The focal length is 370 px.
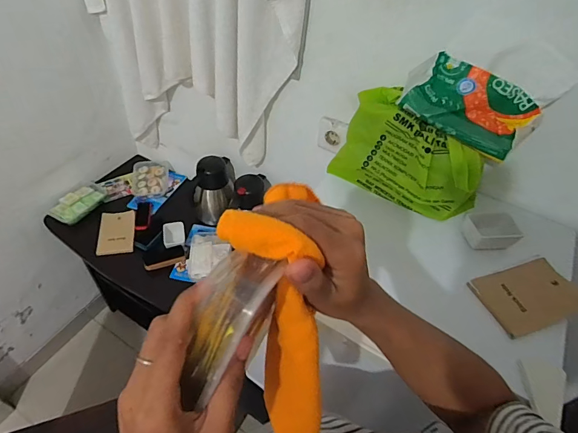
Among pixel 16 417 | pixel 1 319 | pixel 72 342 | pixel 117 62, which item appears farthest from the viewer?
pixel 72 342

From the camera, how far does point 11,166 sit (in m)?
1.035

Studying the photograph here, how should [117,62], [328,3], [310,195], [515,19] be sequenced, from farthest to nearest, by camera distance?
1. [117,62]
2. [328,3]
3. [515,19]
4. [310,195]

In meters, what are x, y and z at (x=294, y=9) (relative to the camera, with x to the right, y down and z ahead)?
(0.009, -0.393, 0.710)

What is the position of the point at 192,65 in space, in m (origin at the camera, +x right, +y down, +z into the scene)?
(-0.233, -0.366, 0.892)

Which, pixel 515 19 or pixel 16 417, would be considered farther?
pixel 16 417

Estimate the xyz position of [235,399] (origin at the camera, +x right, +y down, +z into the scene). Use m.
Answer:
(-0.036, 0.121, 0.247)

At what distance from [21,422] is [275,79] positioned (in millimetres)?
1496

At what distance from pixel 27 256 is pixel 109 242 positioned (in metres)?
0.341

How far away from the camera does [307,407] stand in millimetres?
328

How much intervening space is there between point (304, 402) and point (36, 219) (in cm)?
117.9

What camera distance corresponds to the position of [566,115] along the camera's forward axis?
26.42 inches

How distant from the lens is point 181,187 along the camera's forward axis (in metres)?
1.280

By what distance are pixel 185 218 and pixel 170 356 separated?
3.171 ft

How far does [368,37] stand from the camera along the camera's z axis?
0.707 metres

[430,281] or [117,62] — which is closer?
[430,281]

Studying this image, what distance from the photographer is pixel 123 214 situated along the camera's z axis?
3.801 ft

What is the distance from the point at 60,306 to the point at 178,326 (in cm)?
143.8

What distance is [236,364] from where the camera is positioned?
24.7 centimetres

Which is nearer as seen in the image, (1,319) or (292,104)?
(292,104)

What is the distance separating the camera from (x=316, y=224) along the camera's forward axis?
0.259m

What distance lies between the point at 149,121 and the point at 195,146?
161 mm

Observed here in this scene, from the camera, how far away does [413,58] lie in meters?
0.694
